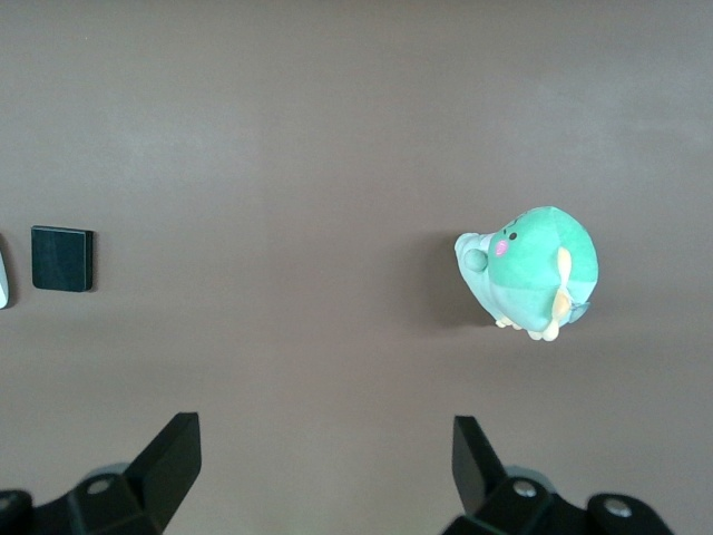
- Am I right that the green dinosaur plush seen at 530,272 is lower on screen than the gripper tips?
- no
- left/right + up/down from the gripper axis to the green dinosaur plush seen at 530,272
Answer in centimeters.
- right by 17.5 cm and up by 2.8 cm
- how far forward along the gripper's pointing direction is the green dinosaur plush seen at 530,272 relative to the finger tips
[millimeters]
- 246 mm
